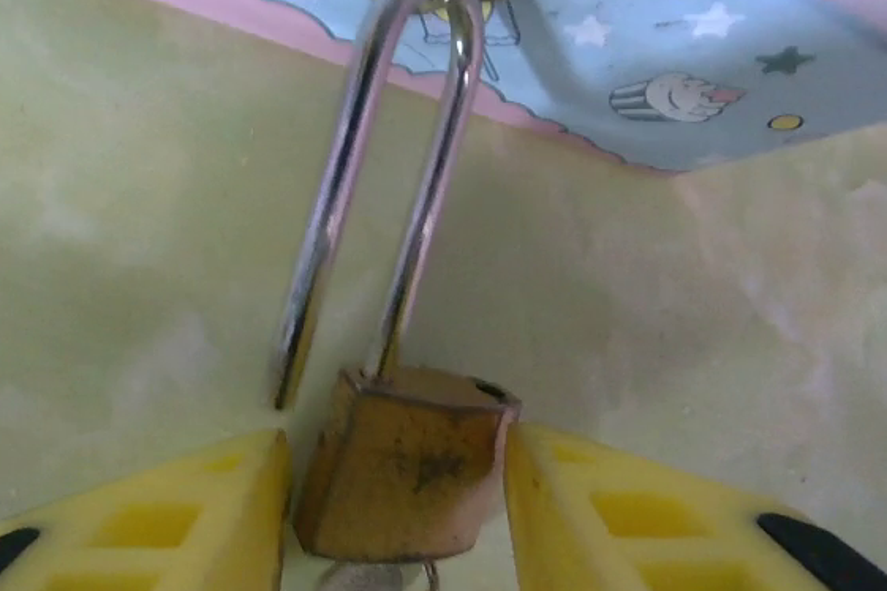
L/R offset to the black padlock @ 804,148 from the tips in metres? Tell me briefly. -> No black padlock in view, so I can't say.
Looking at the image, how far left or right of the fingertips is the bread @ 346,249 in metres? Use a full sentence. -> I'd need a view that shows the bread, and this one doesn't.
The padlock @ 411,462, left or right of the fingertips, and how much in metres? Tell me briefly. -> Approximately 0.002 meters right.
